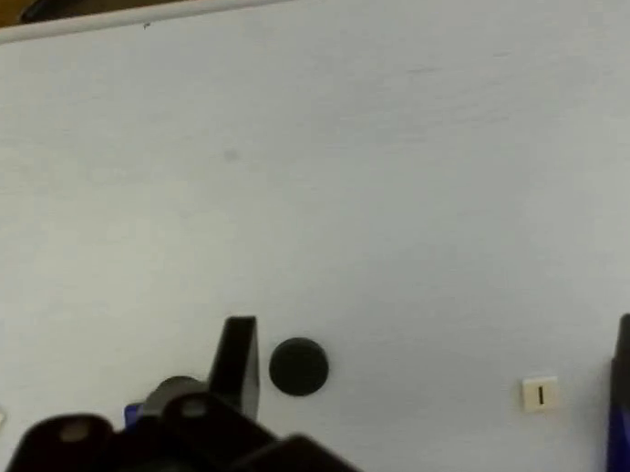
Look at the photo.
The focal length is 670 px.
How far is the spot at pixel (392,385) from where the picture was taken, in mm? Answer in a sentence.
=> In camera coordinates, the spot at pixel (392,385) has a depth of 358 mm.
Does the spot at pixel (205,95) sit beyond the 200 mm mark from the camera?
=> yes
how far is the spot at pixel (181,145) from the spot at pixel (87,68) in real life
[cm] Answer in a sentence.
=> The straight-line distance between the spot at pixel (87,68) and the spot at pixel (181,145) is 5.5 cm.
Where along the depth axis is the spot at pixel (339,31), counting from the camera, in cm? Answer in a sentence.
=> The spot at pixel (339,31) is at a depth of 30.8 cm.
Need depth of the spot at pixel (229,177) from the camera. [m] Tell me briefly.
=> The spot at pixel (229,177) sits 0.325 m from the camera.
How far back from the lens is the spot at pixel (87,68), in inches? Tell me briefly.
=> The spot at pixel (87,68) sits 12.3 in from the camera.
